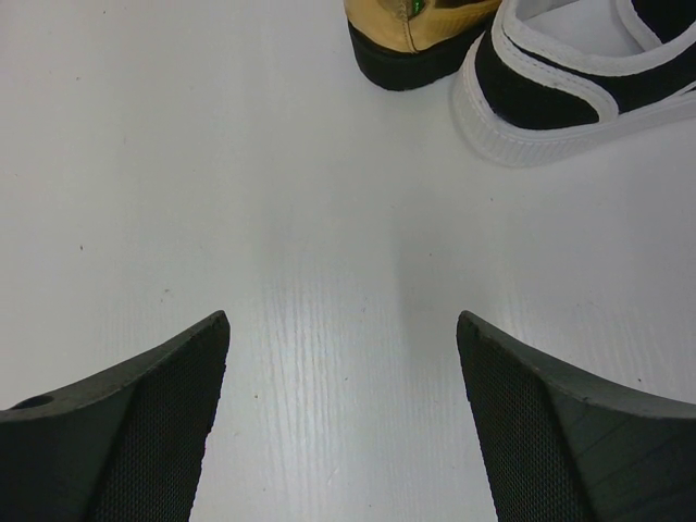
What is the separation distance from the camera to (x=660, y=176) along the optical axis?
23.4 centimetres

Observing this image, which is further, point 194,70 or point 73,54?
point 73,54

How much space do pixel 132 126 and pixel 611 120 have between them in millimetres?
313

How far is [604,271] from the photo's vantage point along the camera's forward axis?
23.6 centimetres

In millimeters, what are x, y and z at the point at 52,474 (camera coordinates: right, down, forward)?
(-42, 31, 61)

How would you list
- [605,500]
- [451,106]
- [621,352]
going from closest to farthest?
1. [605,500]
2. [621,352]
3. [451,106]

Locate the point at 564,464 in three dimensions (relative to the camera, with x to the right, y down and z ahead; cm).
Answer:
(3.9, 3.6, 7.5)

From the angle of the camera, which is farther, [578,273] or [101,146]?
[101,146]

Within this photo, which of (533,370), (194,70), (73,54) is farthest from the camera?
(73,54)

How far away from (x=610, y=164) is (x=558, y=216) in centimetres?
4.1

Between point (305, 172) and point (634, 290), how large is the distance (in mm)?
207

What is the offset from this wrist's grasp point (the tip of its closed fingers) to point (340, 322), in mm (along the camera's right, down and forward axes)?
(-1, 17, 118)

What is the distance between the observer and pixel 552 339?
0.239 meters

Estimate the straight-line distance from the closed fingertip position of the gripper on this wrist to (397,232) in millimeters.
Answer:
127

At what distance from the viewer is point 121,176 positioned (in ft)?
1.038

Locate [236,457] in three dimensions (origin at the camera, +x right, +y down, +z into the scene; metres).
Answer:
(-0.071, 0.127, 0.275)

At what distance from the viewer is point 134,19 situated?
1.074ft

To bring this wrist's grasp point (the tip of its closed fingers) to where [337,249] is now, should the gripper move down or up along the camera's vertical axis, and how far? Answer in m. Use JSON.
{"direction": "up", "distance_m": 0.029}

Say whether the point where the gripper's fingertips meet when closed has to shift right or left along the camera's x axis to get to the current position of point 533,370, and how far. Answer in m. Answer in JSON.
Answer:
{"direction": "right", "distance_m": 0.042}

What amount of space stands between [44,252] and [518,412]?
0.360m

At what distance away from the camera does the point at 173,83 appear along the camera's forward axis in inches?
12.33

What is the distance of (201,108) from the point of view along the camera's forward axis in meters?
0.306

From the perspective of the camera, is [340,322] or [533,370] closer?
[533,370]

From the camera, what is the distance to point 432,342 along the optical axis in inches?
9.99

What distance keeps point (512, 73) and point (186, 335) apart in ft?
0.561

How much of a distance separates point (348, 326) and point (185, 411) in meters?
0.164

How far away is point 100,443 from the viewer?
7.2 centimetres
